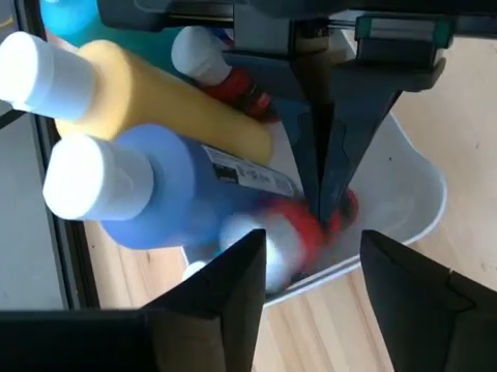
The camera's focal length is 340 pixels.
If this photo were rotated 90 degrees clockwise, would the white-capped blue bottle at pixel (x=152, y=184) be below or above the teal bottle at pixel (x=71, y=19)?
below

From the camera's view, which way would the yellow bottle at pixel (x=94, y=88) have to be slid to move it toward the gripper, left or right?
right

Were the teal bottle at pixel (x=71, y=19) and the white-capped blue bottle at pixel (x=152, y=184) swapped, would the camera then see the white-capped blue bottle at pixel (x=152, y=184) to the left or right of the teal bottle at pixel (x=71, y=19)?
left

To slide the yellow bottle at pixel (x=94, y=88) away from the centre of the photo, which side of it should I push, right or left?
right

